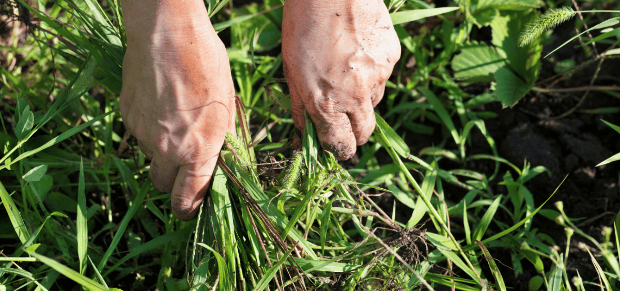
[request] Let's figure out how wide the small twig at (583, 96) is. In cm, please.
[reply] 0.3 centimetres
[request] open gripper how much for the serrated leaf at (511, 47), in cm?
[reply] 4.3 centimetres
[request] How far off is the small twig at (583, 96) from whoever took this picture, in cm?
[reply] 43.0 centimetres
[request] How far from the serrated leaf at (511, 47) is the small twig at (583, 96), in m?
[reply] 0.087 metres
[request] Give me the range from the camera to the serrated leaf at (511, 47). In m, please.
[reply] 0.436 metres
